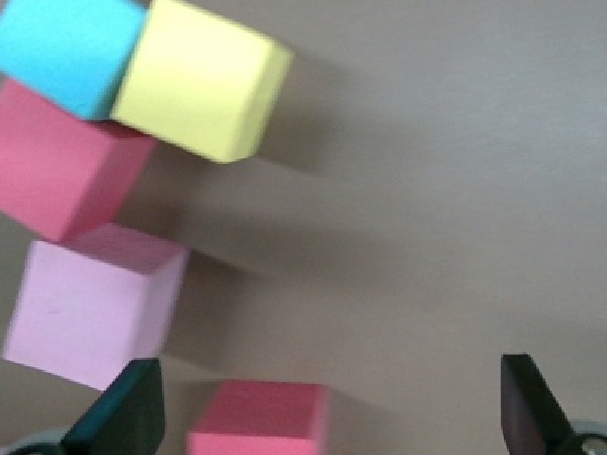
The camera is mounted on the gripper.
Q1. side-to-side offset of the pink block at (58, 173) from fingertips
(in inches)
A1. left 5.4

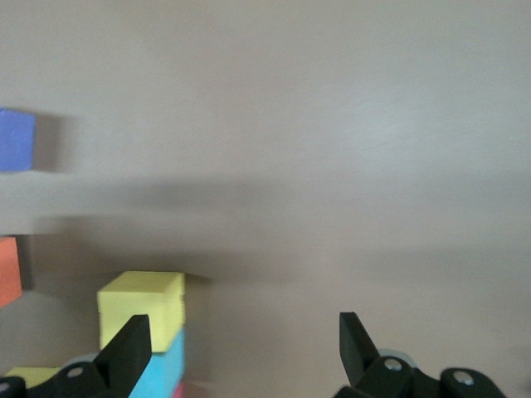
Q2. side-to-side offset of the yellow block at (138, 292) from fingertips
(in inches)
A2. left 4.1

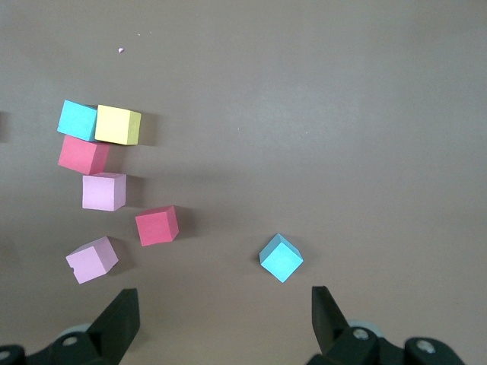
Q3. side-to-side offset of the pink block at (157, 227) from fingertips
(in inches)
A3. left 5.9

